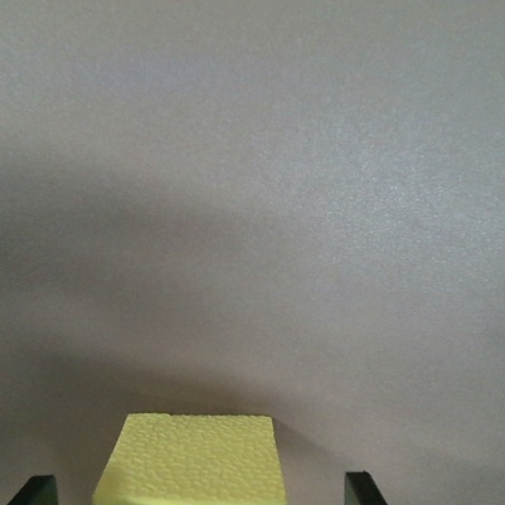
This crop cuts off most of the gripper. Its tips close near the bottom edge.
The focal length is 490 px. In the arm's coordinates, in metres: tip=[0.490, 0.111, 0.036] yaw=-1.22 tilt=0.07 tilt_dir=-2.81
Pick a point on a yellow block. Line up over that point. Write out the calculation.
Yellow block: pixel (188, 503)
Going straight down, the gripper lands at: (202, 481)
Gap right in the image: about -0.004 m
Gap up in the image: about 0.003 m
Image right, in the arm's axes = (cos(yaw), sin(yaw)) = (cos(-1.22), sin(-1.22)) = (0.344, -0.939)
Image up, in the arm's axes = (-sin(yaw), cos(yaw)) = (0.939, 0.344)
Move = gap right * image right + gap up * image up = -0.004 * (0.344, -0.939) + 0.003 * (0.939, 0.344) = (0.001, 0.005) m
Goal = tip + move = (0.490, 0.111) + (0.001, 0.005) = (0.491, 0.116) m
Distance to move = sqrt(0.001^2 + 0.005^2) = 0.005 m
Lined up to begin with (within 0.02 m)? 0.005 < 0.02, so yes
